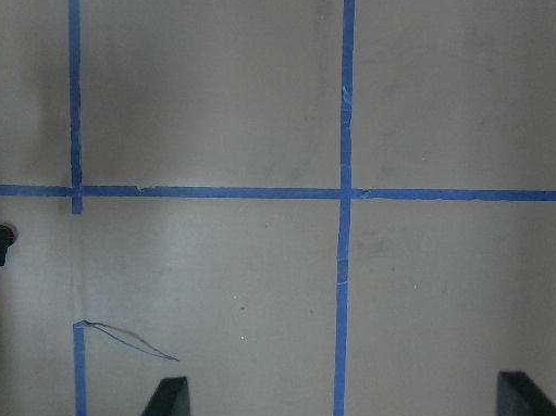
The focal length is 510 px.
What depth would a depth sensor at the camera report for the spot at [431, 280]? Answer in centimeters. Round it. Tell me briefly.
47 cm or so.
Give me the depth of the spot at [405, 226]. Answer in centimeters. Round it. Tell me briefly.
47 cm or so.
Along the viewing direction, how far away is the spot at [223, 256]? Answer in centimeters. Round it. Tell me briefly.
The spot at [223, 256] sits about 48 cm away.
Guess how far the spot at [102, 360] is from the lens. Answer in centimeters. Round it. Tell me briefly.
About 49 cm.
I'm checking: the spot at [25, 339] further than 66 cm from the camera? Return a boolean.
False
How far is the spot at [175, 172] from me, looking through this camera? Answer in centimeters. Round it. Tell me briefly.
I'd say 47 cm.
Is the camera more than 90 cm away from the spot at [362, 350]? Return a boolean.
False
